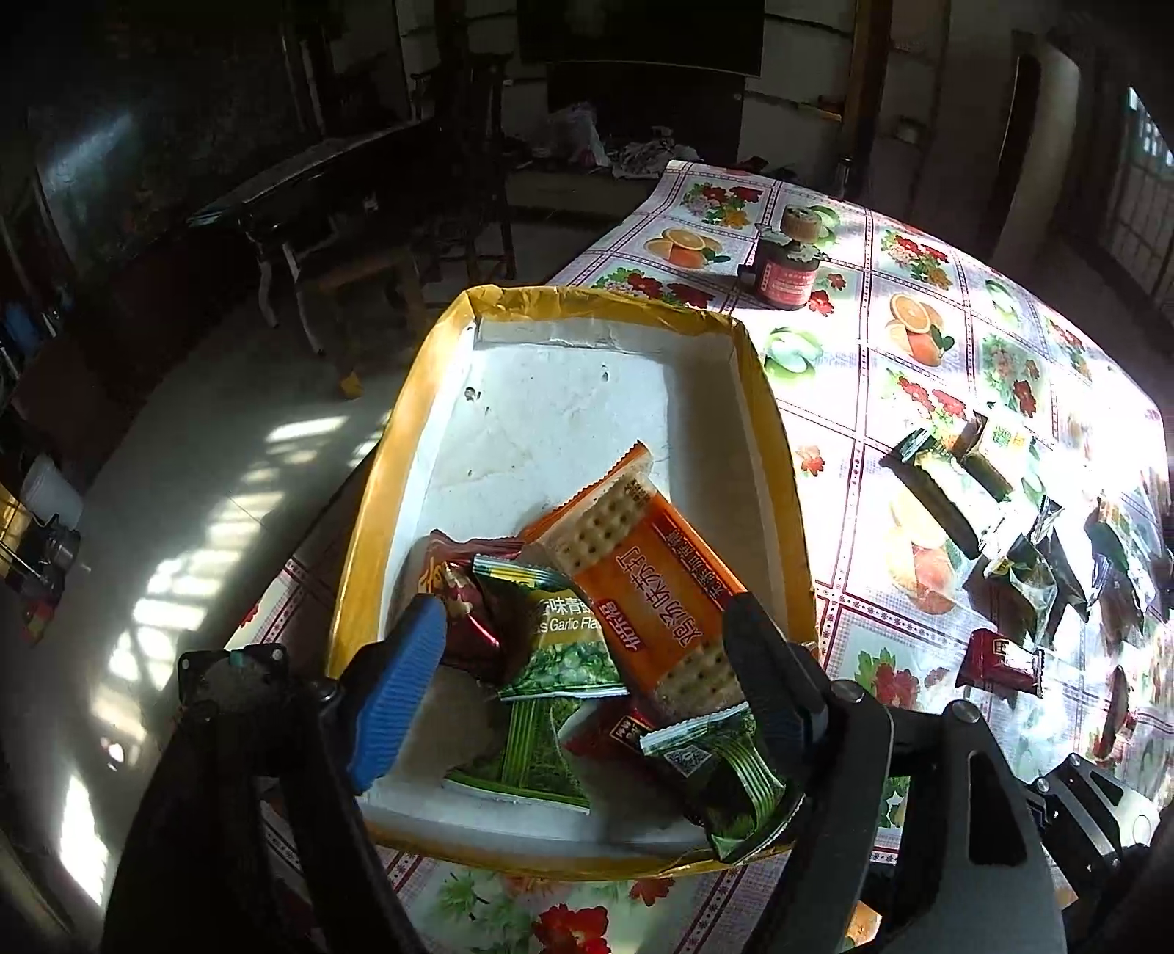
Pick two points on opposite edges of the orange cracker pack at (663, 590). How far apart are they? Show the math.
Actual size ≈ 5.6 cm
Endpoints: (604, 635), (714, 553)
Size in pixels = √((714 - 604)² + (635 - 553)²) = 137 px
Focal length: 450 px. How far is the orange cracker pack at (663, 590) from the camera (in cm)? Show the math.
Depth = focal length × actual size / size in pixels = 450 × 5.6 / 137 = 18.4 cm
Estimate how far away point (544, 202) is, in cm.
191.1
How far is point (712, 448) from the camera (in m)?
0.254
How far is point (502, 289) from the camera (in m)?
0.263
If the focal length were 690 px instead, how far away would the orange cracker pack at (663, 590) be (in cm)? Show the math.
Depth = focal length × actual size / size in pixels = 690 × 5.6 / 137 = 28.2 cm
